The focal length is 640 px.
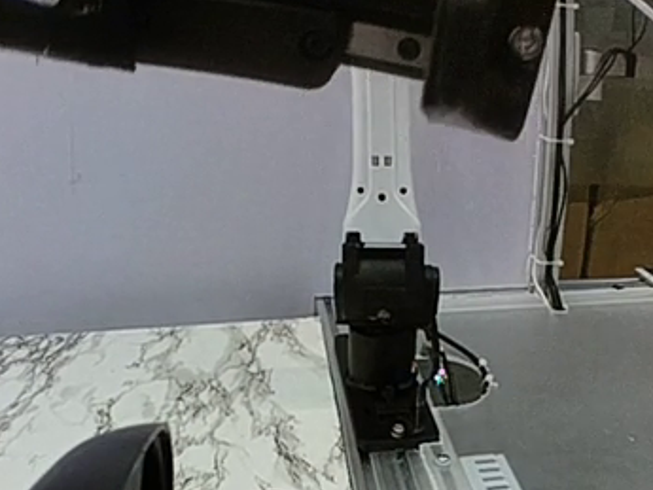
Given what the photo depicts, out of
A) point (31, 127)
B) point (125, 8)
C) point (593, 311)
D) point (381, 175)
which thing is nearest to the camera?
point (125, 8)

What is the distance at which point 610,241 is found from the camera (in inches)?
103.07

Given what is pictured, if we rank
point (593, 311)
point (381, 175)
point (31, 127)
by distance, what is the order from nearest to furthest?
point (381, 175) → point (31, 127) → point (593, 311)

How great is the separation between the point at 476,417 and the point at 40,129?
569 mm

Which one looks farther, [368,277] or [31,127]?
[31,127]

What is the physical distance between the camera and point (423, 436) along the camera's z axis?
504 millimetres

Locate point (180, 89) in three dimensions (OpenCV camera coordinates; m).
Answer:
(-0.161, -0.178, 0.698)

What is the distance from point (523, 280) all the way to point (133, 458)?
78.0cm

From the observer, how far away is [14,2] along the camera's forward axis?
0.096 meters

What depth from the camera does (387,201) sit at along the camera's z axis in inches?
20.09

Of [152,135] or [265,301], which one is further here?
[265,301]

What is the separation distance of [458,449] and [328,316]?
286 millimetres

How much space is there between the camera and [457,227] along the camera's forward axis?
0.775m

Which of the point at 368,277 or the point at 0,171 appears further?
the point at 0,171

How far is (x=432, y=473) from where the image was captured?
46.5 cm

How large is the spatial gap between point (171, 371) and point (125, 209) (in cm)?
22.1

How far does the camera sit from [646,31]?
72.3cm

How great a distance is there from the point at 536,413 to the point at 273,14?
488 millimetres

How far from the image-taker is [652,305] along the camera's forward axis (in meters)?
0.751

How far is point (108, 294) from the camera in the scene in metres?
0.760

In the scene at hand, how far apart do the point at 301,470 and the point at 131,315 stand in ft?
1.267

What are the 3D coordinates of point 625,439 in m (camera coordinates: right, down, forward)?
(0.263, 0.160, 0.496)

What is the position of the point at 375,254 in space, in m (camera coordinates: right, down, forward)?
(0.039, 0.007, 0.515)
